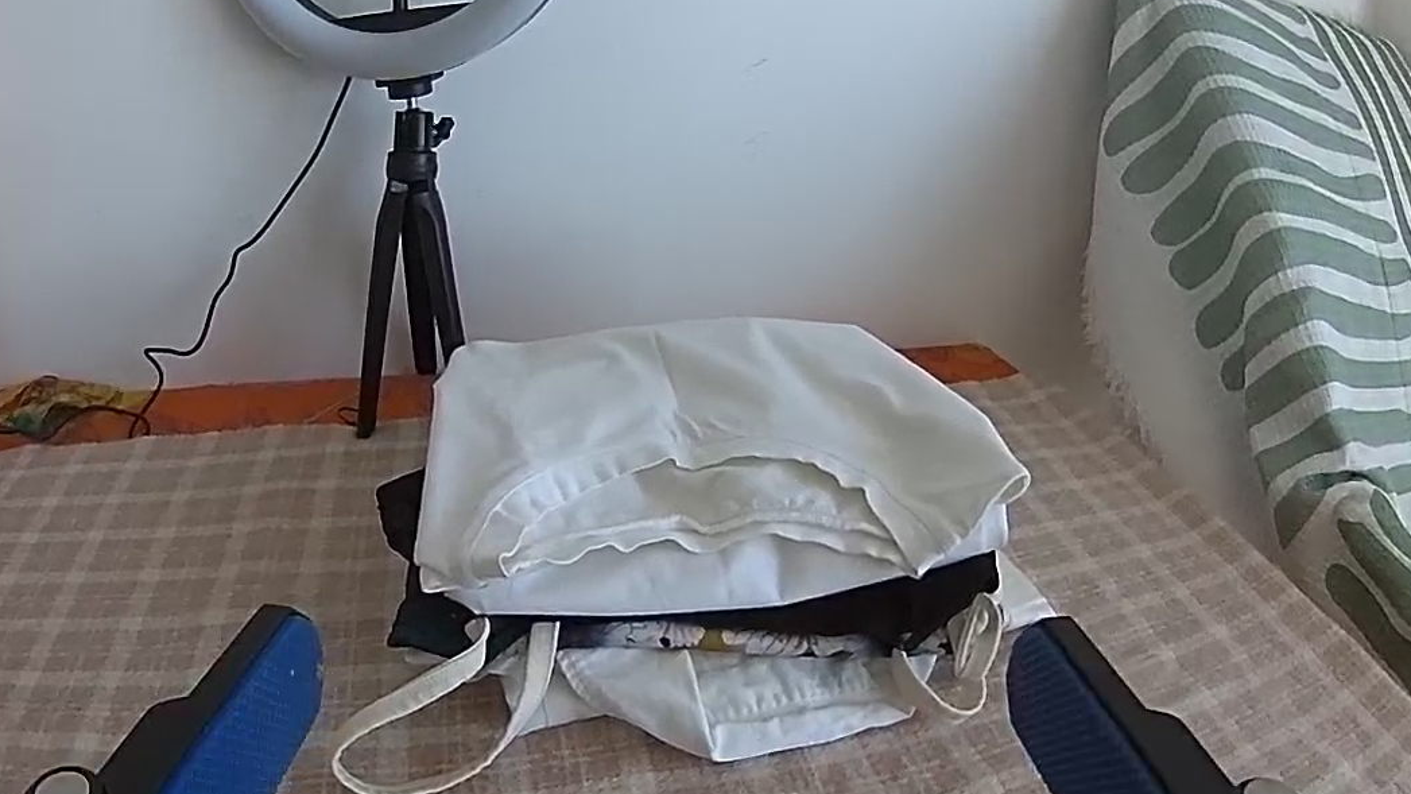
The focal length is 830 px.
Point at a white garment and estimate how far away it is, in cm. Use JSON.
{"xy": [748, 459], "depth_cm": 35.0}
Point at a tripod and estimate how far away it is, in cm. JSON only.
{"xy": [411, 215], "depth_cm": 49.0}
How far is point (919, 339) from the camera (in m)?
0.720
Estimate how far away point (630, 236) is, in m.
0.611
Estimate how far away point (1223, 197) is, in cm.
52.8
